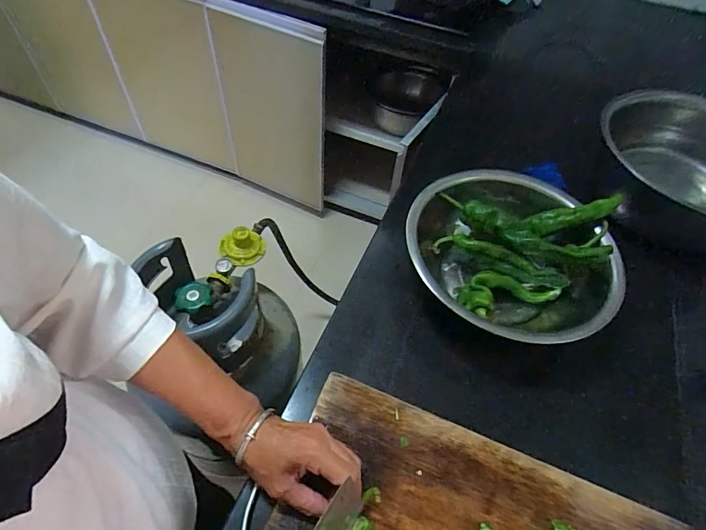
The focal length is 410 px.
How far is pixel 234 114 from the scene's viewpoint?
4.945 ft

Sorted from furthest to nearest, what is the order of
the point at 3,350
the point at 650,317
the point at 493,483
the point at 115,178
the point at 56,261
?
the point at 115,178, the point at 650,317, the point at 493,483, the point at 56,261, the point at 3,350

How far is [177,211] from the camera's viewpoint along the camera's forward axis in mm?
1729

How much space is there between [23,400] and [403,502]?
1.070ft

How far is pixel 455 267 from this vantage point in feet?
1.912

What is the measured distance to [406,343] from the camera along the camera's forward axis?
502 millimetres

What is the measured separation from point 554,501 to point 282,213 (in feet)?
4.608

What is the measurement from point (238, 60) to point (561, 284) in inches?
47.27

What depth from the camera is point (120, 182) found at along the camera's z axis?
1.730 m

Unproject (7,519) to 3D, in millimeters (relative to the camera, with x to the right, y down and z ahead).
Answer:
(-143, 105, 170)

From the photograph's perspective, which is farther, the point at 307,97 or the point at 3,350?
the point at 307,97

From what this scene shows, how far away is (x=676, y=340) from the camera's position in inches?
20.93

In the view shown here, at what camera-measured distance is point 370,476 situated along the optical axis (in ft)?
1.302

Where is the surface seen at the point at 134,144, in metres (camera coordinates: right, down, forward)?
(-0.935, -0.515, 1.760)

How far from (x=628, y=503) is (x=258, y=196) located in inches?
59.16

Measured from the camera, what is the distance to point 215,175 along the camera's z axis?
168.6cm

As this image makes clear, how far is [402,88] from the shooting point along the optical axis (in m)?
1.264

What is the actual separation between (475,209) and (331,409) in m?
0.318

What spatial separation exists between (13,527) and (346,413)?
0.295 meters

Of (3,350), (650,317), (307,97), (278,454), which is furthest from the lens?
(307,97)

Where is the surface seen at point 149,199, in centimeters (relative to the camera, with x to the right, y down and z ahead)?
(-85.7, -27.7, 172.9)

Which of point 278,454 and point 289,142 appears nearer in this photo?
point 278,454

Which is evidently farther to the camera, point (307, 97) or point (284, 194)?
point (284, 194)
